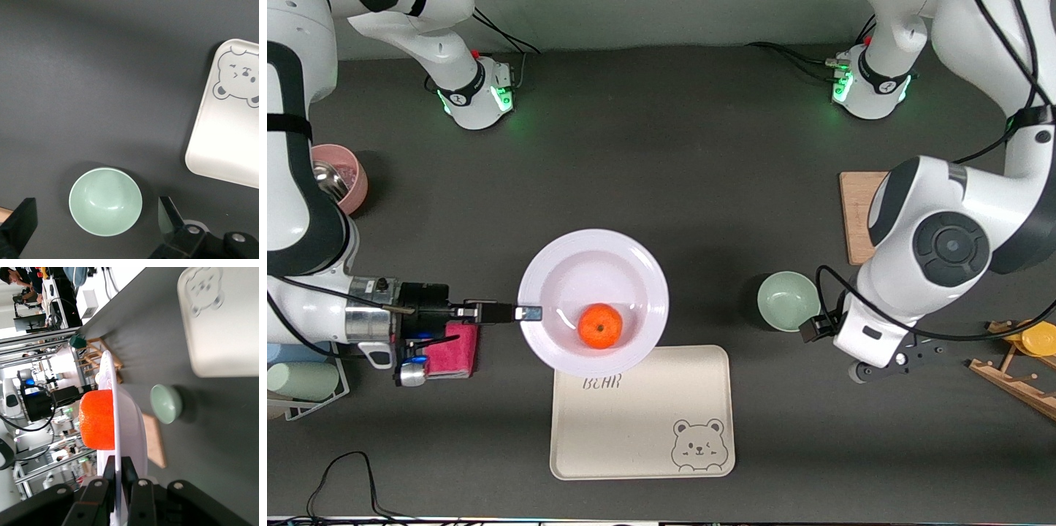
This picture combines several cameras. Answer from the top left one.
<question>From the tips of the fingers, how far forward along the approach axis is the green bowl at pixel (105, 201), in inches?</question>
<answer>10.0 in</answer>
